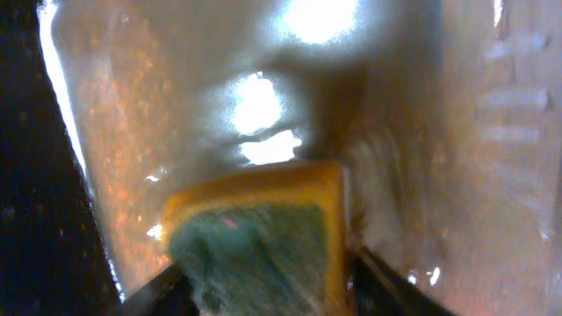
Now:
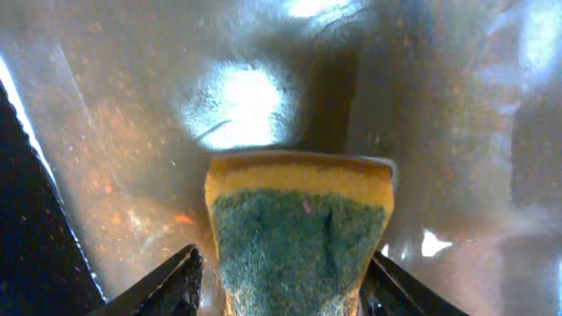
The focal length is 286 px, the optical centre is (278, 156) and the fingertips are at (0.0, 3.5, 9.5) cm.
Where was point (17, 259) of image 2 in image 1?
[49, 277]
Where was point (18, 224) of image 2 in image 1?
[57, 238]
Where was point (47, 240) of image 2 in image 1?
[81, 256]
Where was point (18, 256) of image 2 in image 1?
[51, 273]
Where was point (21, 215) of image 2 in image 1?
[60, 228]
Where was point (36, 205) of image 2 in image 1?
[75, 222]
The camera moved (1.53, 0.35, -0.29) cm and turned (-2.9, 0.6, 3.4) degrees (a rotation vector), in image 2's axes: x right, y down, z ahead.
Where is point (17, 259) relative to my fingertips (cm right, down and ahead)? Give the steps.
Same point in image 1: (49, 277)
Lens distortion: small
Without the rotation = (49, 277) rotated by (2.9, -0.6, -3.4) degrees = (56, 274)
Shift in x = 56 - 17 = 39 px
Pixels from centre = 56 - 278 = -222 px
Depth = (focal length × move right - pixels from centre × move ahead) / shift = (286 × 1.53 - (-222) × (-0.29)) / 39 = (437.58 - 64.38) / 39 = 373.2 / 39 = 9.6 cm
Right of the camera ≈ -8.9 cm
Down from the camera ≈ 3.5 cm
From the fingertips = (right, down, depth) - fingertips = (-8.9, 3.5, 9.6) - (0.0, 3.5, 9.5) = (-8.9, 0.0, 0.1) cm
Between the fingers? no
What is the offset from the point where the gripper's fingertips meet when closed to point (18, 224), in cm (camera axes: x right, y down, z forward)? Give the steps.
Same point in image 1: (57, 238)
Lens distortion: small
Without the rotation = (57, 238) rotated by (2.9, -0.6, -3.4) degrees = (60, 236)
Shift in x = 60 - 18 = 42 px
Pixels from centre = 60 - 278 = -218 px
Depth = (focal length × move right - pixels from centre × move ahead) / shift = (286 × 1.53 - (-218) × (-0.29)) / 42 = (437.58 - 63.22) / 42 = 374.36 / 42 = 8.9 cm
Right of the camera = (x - centre x) × depth / focal length = (18 - 278) × 8.9 / 286 = -8.1 cm
Down from the camera = (y - centre y) × depth / focal length = (224 - 156) × 8.9 / 286 = 2.1 cm
From the fingertips = (right, down, depth) - fingertips = (-8.1, 2.1, 8.9) - (0.0, 3.5, 9.5) = (-8.1, -1.4, -0.6) cm
Between the fingers? no
